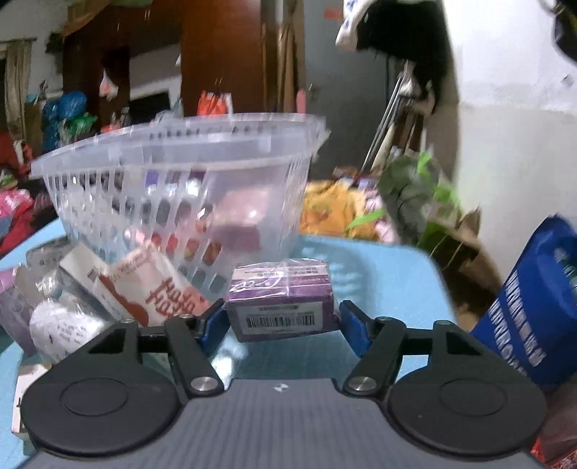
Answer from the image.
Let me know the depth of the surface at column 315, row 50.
2.010 m

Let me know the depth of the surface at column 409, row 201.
0.834 m

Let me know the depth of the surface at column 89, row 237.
0.205 m

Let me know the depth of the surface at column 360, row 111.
2.246 m

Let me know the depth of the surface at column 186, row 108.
2.161 m

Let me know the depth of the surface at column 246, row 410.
0.048 m

